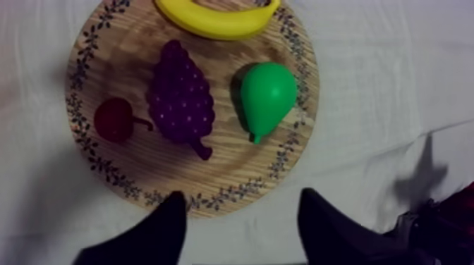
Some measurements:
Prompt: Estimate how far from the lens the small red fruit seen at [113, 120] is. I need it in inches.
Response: 10.7 inches

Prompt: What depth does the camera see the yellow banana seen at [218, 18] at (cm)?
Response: 28.7 centimeters

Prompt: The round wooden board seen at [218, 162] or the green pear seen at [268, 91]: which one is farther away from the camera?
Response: The round wooden board

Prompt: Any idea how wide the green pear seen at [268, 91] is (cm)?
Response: 6.3 centimeters

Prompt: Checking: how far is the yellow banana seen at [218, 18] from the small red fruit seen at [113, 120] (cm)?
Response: 16.1 centimeters

